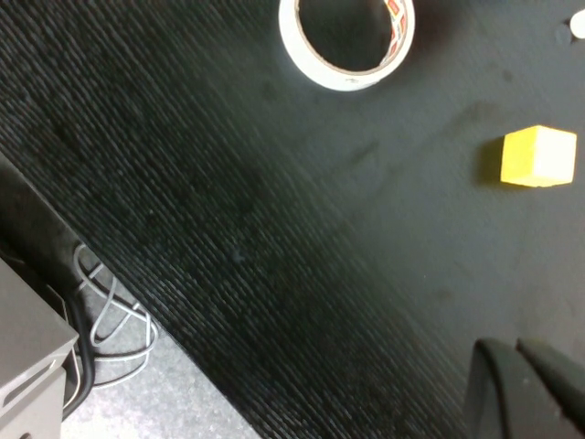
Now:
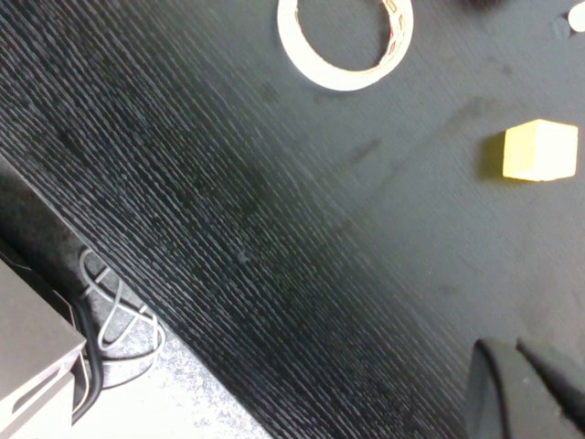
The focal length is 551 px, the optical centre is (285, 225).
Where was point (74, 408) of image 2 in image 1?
[65, 403]
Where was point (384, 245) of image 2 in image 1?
[380, 248]
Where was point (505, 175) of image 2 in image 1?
[502, 180]
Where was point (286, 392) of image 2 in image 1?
[278, 394]
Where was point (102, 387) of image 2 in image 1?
[94, 383]
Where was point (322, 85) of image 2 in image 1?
[322, 85]
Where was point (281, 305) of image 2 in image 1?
[275, 306]
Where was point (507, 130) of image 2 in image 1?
[506, 135]
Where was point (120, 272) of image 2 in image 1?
[113, 268]
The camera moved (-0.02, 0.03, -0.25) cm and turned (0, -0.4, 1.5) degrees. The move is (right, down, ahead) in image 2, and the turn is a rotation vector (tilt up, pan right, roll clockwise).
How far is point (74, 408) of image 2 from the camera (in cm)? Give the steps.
In image 1: (65, 403)
Lens distortion: small
Without the rotation = (65, 403) rotated by (0, 0.4, -1.5) degrees = (74, 408)
Parallax in x = 74 - 74 = 0 px, too small to triangulate
Depth by eye: about 109.3 cm
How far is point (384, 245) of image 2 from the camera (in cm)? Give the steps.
In image 1: (380, 248)
Lens distortion: small
Without the rotation = (380, 248) rotated by (0, 0.4, -1.5) degrees = (385, 245)
Parallax in x = 385 - 384 = 1 px, too small to triangulate
Depth by eye: about 40.6 cm
